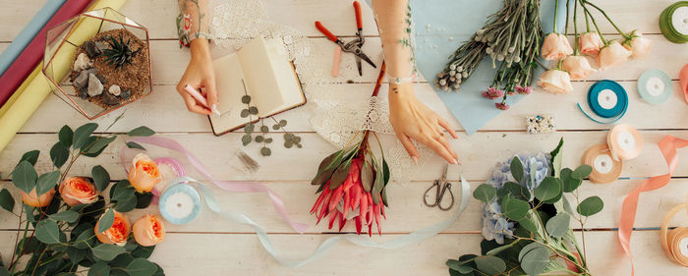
Determine whether the black handled scissors @ (439, 192) is wider than 7.5 centimeters. -> No
Determine whether the teal ribbon spool @ (606, 101) is wider than 16 centimeters. -> No
Determine whether the geometric glass terrarium @ (98, 62) is wider than 40 centimeters. -> No
Determine whether the peach ribbon spool @ (602, 164) is wider than 20 centimeters. -> No
Determine whether the open notebook @ (255, 82) is wider than 8 centimeters. -> Yes
Can you tell how far the geometric glass terrarium @ (98, 62) is from the camera? Round it. -> Around 86 centimeters.
Tell me the distance between the geometric glass terrarium @ (98, 62) and the black handled scissors @ (439, 192). Round it. -> Estimated: 66 centimeters.
